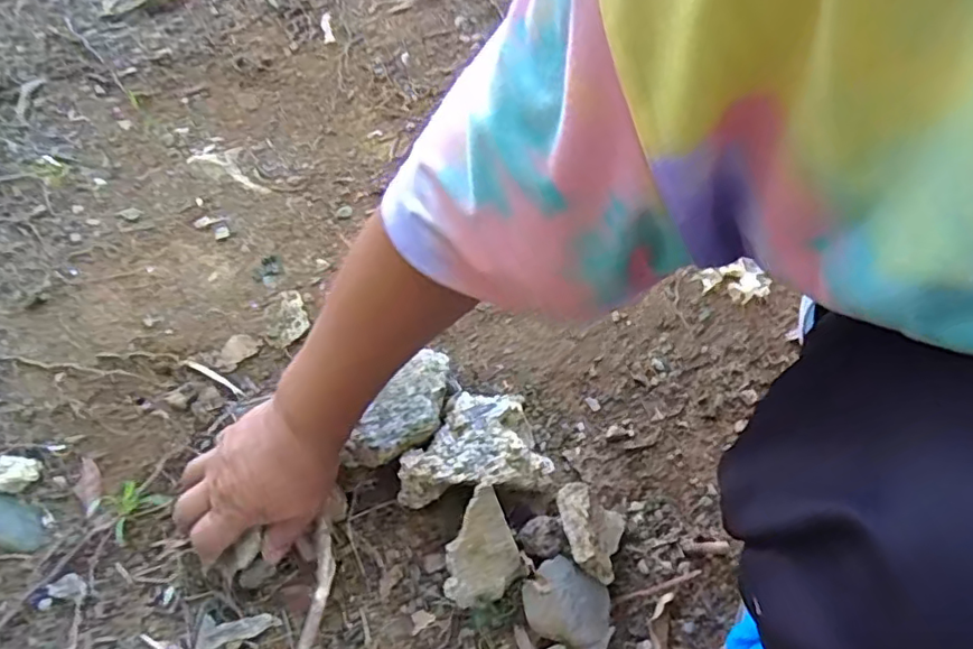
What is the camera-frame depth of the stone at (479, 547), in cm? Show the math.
Opposite edges: (483, 485), (483, 606)
Real size parallel to the image plane ≈ 8.8 cm
Apparent size = 606 − 485 = 121 px
Focal length ≈ 670 px
Depth = focal length × real size ÷ apparent size = 670 × 8.8 ÷ 121 = 48.7 cm
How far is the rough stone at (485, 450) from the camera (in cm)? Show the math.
Opposite edges: (398, 467), (555, 467)
Real size parallel to the image plane ≈ 12.3 cm
Apparent size = 555 − 398 = 157 px
Depth = focal length × real size ÷ apparent size = 670 × 12.3 ÷ 157 = 52.5 cm
